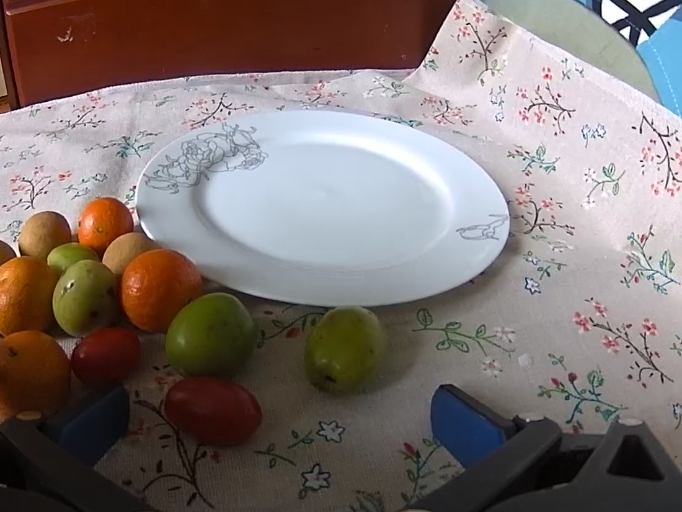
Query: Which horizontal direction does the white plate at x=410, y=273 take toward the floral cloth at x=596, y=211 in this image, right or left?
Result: right
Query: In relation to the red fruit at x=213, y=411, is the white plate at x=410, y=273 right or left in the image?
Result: right
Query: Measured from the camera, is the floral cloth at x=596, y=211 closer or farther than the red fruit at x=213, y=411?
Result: farther
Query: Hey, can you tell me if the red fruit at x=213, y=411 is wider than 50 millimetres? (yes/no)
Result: no
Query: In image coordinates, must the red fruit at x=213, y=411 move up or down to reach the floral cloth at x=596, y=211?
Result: up
